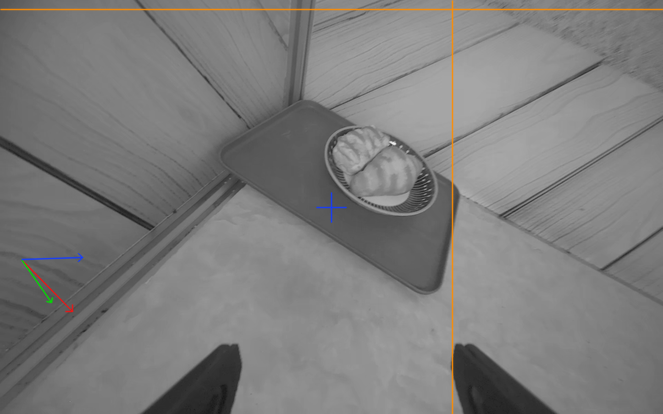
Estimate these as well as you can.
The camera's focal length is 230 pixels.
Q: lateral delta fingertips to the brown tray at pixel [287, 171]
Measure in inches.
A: Left by 3.2 inches.
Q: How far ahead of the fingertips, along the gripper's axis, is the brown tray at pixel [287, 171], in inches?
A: ~11.6 inches.
